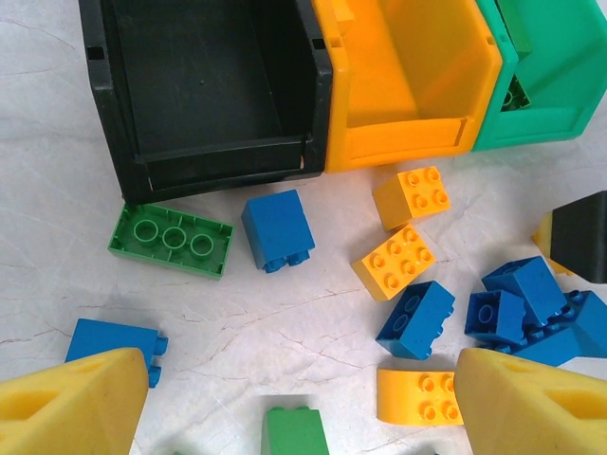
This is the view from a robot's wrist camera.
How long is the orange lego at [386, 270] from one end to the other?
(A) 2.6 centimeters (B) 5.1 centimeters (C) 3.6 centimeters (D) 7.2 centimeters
B
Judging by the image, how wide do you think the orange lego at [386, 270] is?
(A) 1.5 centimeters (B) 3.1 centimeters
B
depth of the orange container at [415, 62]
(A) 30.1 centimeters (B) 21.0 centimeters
A
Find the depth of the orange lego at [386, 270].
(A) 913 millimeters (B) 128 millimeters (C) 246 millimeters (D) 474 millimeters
C
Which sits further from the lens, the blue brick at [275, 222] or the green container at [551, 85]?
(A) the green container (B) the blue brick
A
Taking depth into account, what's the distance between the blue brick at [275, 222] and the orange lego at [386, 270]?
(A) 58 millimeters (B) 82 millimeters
B
